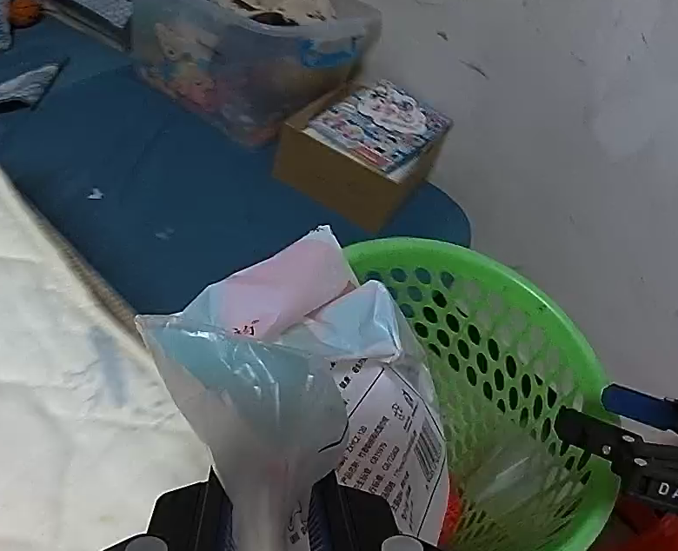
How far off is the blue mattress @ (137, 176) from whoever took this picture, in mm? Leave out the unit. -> 797
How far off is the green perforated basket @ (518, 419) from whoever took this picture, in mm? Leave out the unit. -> 448
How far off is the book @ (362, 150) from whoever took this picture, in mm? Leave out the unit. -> 881
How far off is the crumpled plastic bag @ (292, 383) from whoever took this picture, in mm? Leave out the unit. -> 104
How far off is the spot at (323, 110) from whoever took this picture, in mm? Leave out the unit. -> 929
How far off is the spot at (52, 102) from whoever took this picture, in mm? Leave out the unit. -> 883
